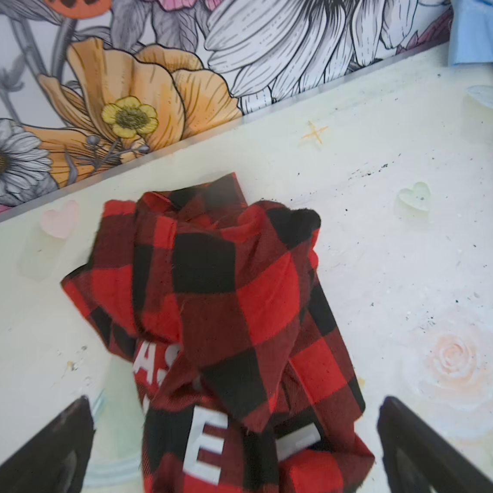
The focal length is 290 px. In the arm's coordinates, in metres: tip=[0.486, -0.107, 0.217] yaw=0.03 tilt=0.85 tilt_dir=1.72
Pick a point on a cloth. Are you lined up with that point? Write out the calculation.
Cloth: at (196, 289)
Where the gripper would land if lowered straight down: (253, 400)
Gap right in the picture ≈ -0.029 m
Gap up in the picture ≈ 0.056 m
Picture right, in the arm's axes = (cos(yaw), sin(yaw)) = (cos(0.03), sin(0.03)) = (1.000, 0.030)
Picture up, in the arm's axes = (-sin(yaw), cos(yaw)) = (-0.030, 1.000)
Move = gap right × picture right + gap up × picture up = -0.029 × (1.000, 0.030) + 0.056 × (-0.030, 1.000) = (-0.031, 0.055) m
Target = tip + move = (0.486, -0.107) + (-0.031, 0.055) = (0.455, -0.052) m
Length of the move = √((-0.031)² + 0.055²) = 0.063 m
Lined up (within 0.02 m)? 0.063 ≥ 0.02, so no
